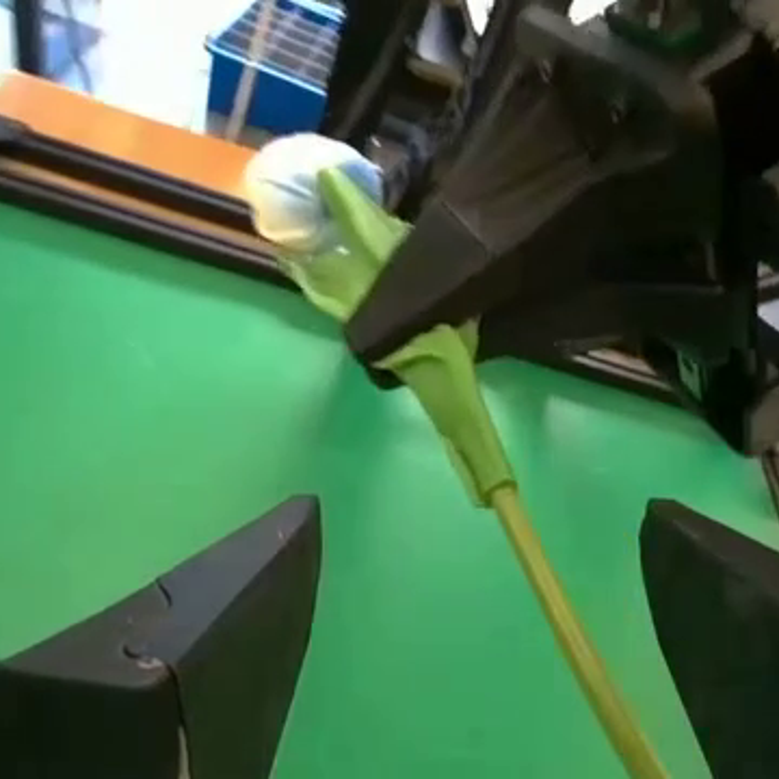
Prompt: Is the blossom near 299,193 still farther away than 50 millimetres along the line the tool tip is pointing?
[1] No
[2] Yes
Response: 2

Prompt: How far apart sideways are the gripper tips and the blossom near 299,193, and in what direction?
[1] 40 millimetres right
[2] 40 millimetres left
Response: 2

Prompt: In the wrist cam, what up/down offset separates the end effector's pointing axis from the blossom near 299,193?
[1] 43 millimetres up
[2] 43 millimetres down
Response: 1

